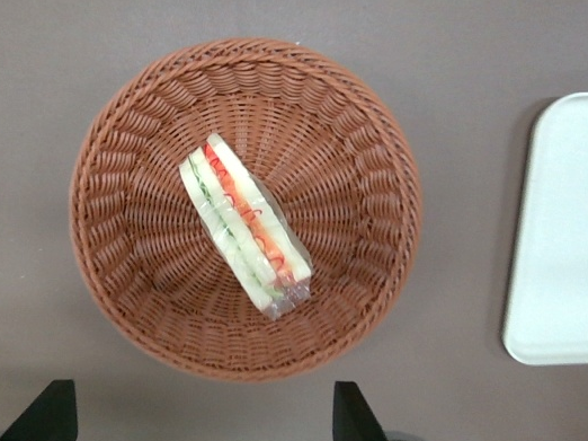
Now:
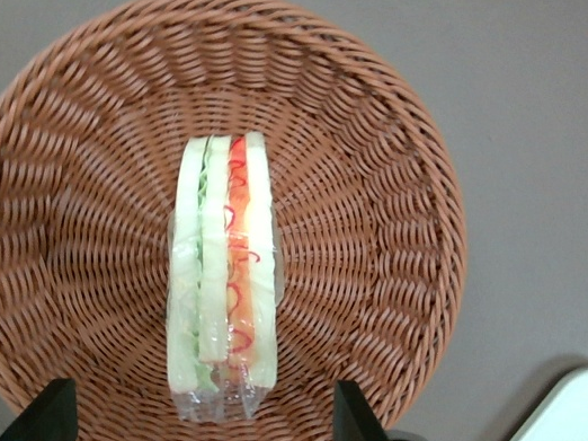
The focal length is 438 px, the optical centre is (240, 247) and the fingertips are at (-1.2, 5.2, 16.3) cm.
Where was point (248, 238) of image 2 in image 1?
[248, 203]
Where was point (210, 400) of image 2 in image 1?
[281, 303]
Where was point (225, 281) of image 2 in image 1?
[251, 237]
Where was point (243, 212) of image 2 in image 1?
[235, 191]
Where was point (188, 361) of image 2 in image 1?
[258, 290]
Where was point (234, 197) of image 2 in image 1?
[225, 186]
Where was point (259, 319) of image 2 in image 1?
[279, 245]
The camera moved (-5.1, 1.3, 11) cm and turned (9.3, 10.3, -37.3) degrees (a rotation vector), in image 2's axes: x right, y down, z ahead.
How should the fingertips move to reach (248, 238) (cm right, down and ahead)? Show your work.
Same point in image 1: (248, 203)
Lens distortion: small
Corrected for the turn = (248, 203) rotated by (-9.3, -10.3, 37.3) degrees = (177, 258)
Disparity in x = 177 − 248 = -71 px
Pixels from centre = 177 − 240 = -63 px
Depth = (focal length × move right − pixels from centre × move ahead) / disparity = (438 × (-5.1) − (-63) × 11) / (-71) = (-2233.8 − (-693)) / (-71) = -1540.8 / (-71) = 21.7 cm
Right of the camera = (x − centre x) × depth / focal length = (248 − 240) × 21.7 / 438 = 0.4 cm
Down from the camera = (y − centre y) × depth / focal length = (238 − 247) × 21.7 / 438 = -0.4 cm
From the fingertips = (right, down, depth) − fingertips = (0.4, -0.4, 21.7) − (-1.2, 5.2, 16.3) = (1.6, -5.6, 5.4) cm
Between the fingers? no
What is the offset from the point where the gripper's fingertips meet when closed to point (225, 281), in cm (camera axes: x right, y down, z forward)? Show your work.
Same point in image 1: (251, 237)
Lens distortion: small
Corrected for the turn = (251, 237) rotated by (-9.3, -10.3, 37.3) degrees = (158, 288)
Disparity in x = 158 − 225 = -67 px
Pixels from centre = 158 − 240 = -82 px
Depth = (focal length × move right − pixels from centre × move ahead) / disparity = (438 × (-5.1) − (-82) × 11) / (-67) = (-2233.8 − (-902)) / (-67) = -1331.8 / (-67) = 19.9 cm
Right of the camera = (x − centre x) × depth / focal length = (225 − 240) × 19.9 / 438 = -0.7 cm
Down from the camera = (y − centre y) × depth / focal length = (281 − 247) × 19.9 / 438 = 1.5 cm
From the fingertips = (right, down, depth) − fingertips = (-0.7, 1.5, 19.9) − (-1.2, 5.2, 16.3) = (0.5, -3.7, 3.6) cm
Between the fingers? no
